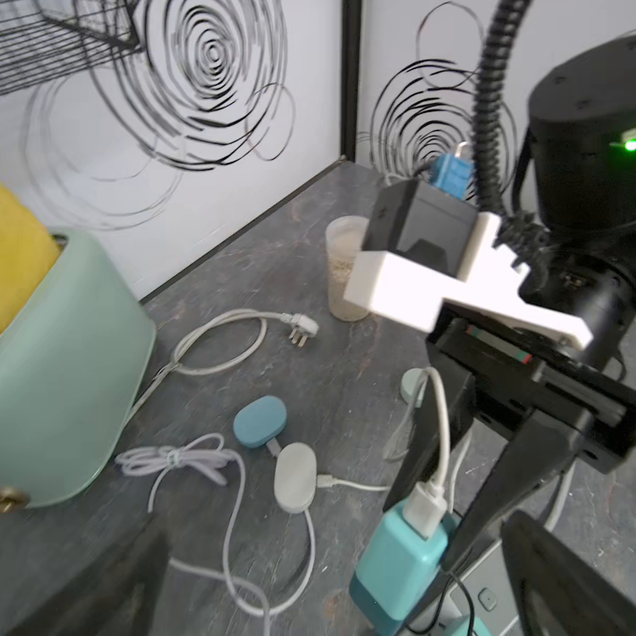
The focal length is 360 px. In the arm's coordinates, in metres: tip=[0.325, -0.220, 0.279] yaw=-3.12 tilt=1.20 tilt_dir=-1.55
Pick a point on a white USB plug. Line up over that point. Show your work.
White USB plug: pixel (423, 506)
Where the gripper would land: (333, 618)
Error right in the image ≈ 0.038 m
Error up in the image ≈ 0.019 m
Image right, in the arm's axes = (cos(yaw), sin(yaw)) = (cos(-3.12), sin(-3.12)) = (-1.000, -0.022)
Image up, in the arm's axes = (-sin(yaw), cos(yaw)) = (0.022, -1.000)
Move = error right × image right + error up × image up = 0.038 × (-1.000, -0.022) + 0.019 × (0.022, -1.000) = (-0.038, -0.020) m
Goal = tip + move = (0.325, -0.220) + (-0.038, -0.020) = (0.287, -0.240) m
Distance to move = √((-0.038)² + (-0.020)²) = 0.043 m
Lined up to begin with (within 0.02 m)? 0.043 ≥ 0.02, so no
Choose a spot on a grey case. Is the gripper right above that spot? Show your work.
Grey case: pixel (295, 477)
Where the gripper would land: (333, 618)
Error right in the image ≈ -0.037 m
Error up in the image ≈ 0.100 m
Image right, in the arm's axes = (cos(yaw), sin(yaw)) = (cos(-3.12), sin(-3.12)) = (-1.000, -0.022)
Image up, in the arm's axes = (-sin(yaw), cos(yaw)) = (0.022, -1.000)
Move = error right × image right + error up × image up = -0.037 × (-1.000, -0.022) + 0.100 × (0.022, -1.000) = (0.039, -0.099) m
Goal = tip + move = (0.325, -0.220) + (0.039, -0.099) = (0.364, -0.319) m
Distance to move = √(0.039² + (-0.099)²) = 0.106 m
Lined up (within 0.02 m)? 0.106 ≥ 0.02, so no
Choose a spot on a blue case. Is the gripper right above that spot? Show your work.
Blue case: pixel (260, 422)
Where the gripper would land: (333, 618)
Error right in the image ≈ -0.079 m
Error up in the image ≈ 0.157 m
Image right, in the arm's axes = (cos(yaw), sin(yaw)) = (cos(-3.12), sin(-3.12)) = (-1.000, -0.022)
Image up, in the arm's axes = (-sin(yaw), cos(yaw)) = (0.022, -1.000)
Move = error right × image right + error up × image up = -0.079 × (-1.000, -0.022) + 0.157 × (0.022, -1.000) = (0.082, -0.155) m
Goal = tip + move = (0.325, -0.220) + (0.082, -0.155) = (0.407, -0.375) m
Distance to move = √(0.082² + (-0.155)²) = 0.175 m
Lined up (within 0.02 m)? 0.175 ≥ 0.02, so no
